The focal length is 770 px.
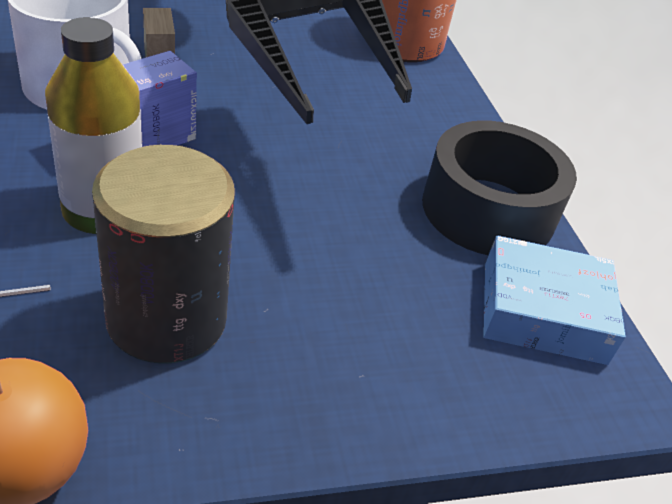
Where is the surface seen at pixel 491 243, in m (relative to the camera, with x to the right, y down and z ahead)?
(0.110, -0.006, 0.552)

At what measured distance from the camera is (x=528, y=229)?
21.43 inches

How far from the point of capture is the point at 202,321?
433 mm

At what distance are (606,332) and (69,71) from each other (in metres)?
0.360

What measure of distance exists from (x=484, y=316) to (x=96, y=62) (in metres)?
0.292

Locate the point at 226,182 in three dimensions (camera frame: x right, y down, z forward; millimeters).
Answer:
(-58, -37, 405)

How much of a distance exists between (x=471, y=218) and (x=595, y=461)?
180 mm

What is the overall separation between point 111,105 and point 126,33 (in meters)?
0.179

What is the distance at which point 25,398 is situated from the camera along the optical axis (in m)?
0.344

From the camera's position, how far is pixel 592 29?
2412 millimetres

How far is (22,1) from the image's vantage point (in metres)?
0.606

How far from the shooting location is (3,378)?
349 mm

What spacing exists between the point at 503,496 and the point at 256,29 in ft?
3.032

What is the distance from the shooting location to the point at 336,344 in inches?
18.87

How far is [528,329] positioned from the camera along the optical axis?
488 millimetres

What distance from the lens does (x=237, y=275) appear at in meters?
0.510

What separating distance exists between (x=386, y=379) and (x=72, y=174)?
237 millimetres

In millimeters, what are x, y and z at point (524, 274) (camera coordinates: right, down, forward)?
(122, 15, 507)
